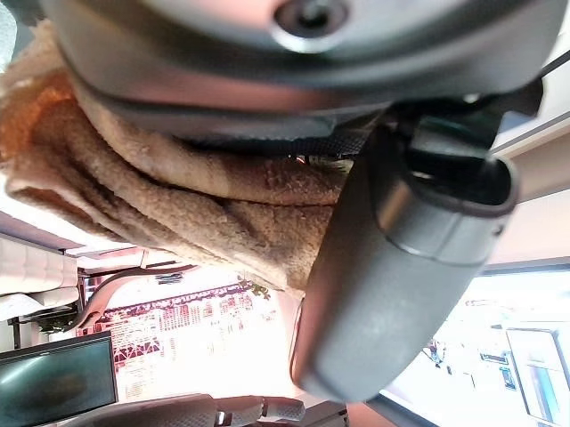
Estimate depth: the surface at x=470, y=235. 5.3 cm
depth of the surface at x=273, y=183 8.1 cm
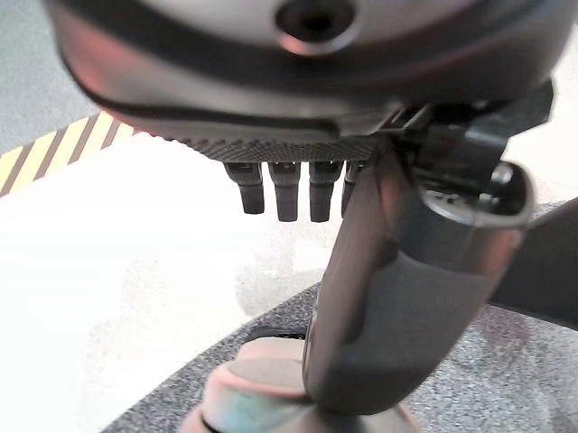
Estimate depth: the surface at x=452, y=81. 4.8 cm
depth of the surface at x=345, y=309 6.7 cm
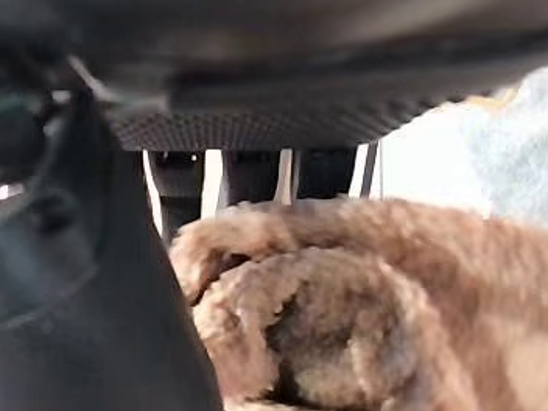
Estimate depth: the surface at x=195, y=179. 13.5 cm
depth of the surface at x=382, y=131 8.6 cm
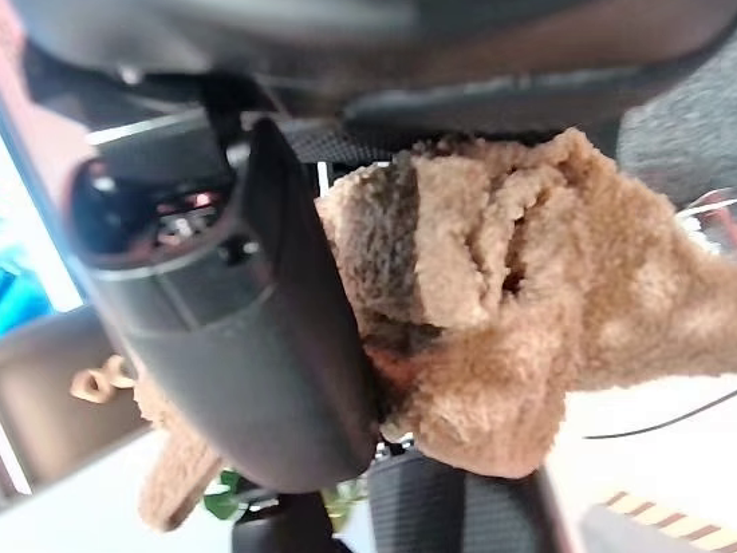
Estimate depth: the surface at x=255, y=86. 5.6 cm
depth of the surface at x=657, y=328 9.0 cm
